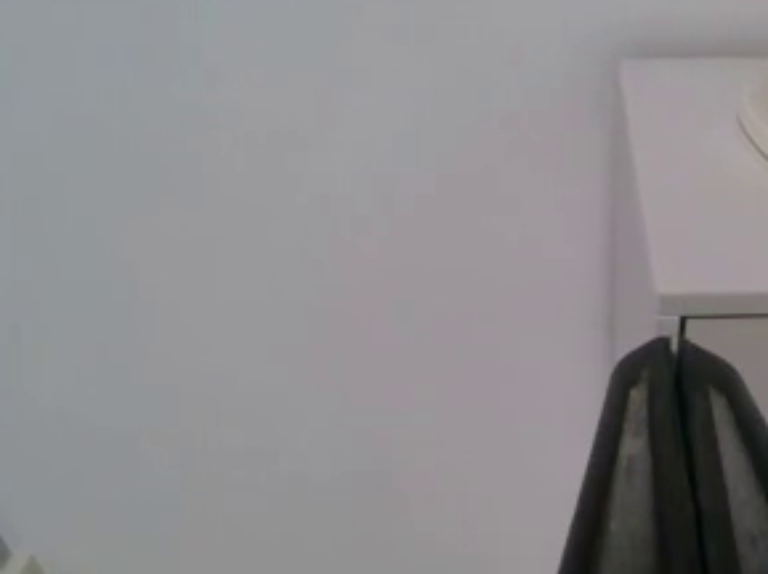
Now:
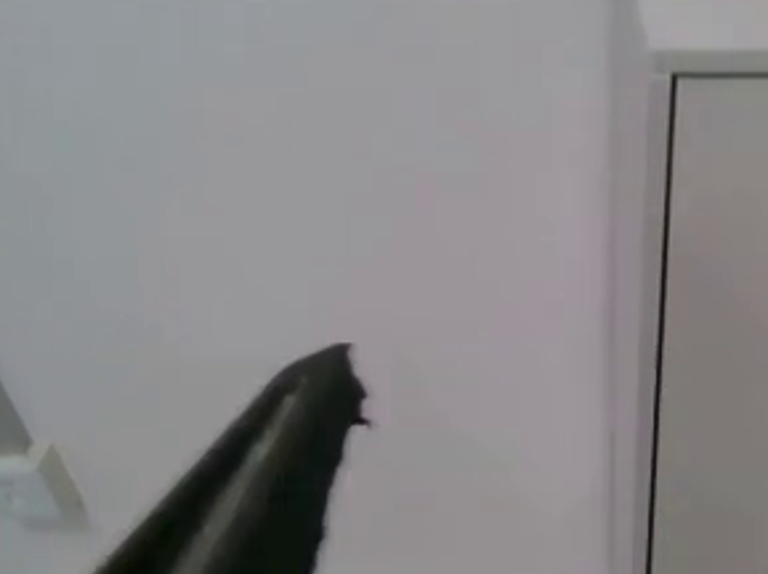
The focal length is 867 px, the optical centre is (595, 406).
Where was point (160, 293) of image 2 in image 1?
[142, 416]
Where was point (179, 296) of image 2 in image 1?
[162, 418]
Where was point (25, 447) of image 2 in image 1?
[2, 561]
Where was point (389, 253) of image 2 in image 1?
[381, 378]
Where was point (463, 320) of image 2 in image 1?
[458, 441]
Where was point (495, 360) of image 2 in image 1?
[491, 479]
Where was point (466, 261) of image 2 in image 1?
[461, 386]
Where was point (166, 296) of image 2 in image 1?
[148, 418]
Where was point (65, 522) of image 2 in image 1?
out of view
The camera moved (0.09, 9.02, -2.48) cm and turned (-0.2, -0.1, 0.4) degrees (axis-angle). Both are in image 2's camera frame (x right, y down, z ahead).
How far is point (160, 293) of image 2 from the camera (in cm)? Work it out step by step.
Match in image 1: (142, 416)
Lens distortion: small
Corrected for the turn = (142, 416) rotated by (0.2, 0.1, -0.4) degrees = (144, 416)
Shift in y = 416 - 293 = 123 px
Pixels from centre = 416 - 406 = 10 px
Depth = (focal length * move down - pixels from centre * move ahead) / shift = (867 * 9.02 - 10 * (-2.48)) / 123 = (7820.34 - (-24.8)) / 123 = 7845.14 / 123 = 63.8 cm
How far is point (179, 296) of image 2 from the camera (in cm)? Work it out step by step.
Match in image 1: (162, 418)
Lens distortion: small
Corrected for the turn = (162, 418) rotated by (0.2, 0.1, -0.4) degrees = (164, 418)
Shift in y = 418 - 296 = 122 px
Pixels from centre = 418 - 406 = 12 px
Depth = (focal length * move down - pixels from centre * move ahead) / shift = (867 * 9.02 - 12 * (-2.48)) / 122 = (7820.34 - (-29.76)) / 122 = 7850.1 / 122 = 64.3 cm
